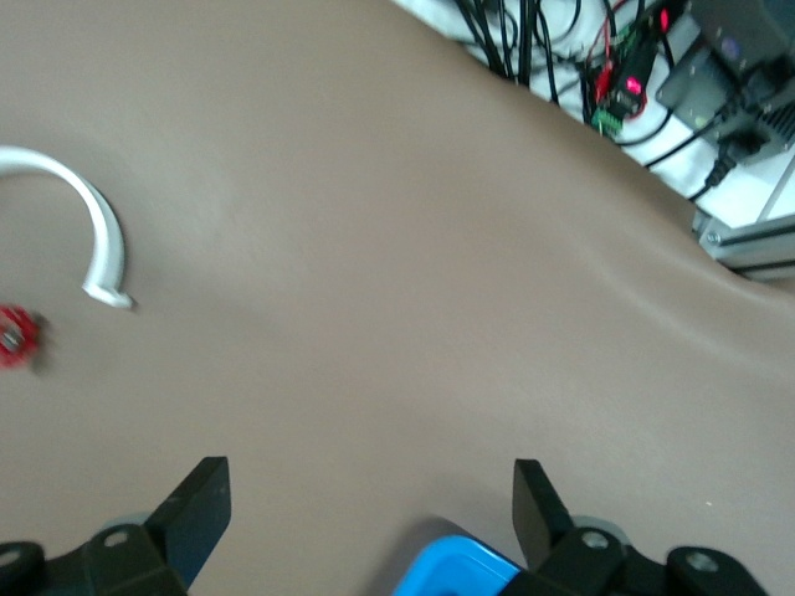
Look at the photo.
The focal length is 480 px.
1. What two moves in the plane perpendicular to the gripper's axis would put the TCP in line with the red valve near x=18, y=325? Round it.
0.30m to the left; 0.02m up
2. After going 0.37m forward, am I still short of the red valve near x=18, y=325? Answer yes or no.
No
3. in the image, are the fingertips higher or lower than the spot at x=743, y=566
Higher
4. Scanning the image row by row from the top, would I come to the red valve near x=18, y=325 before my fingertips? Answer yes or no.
Yes
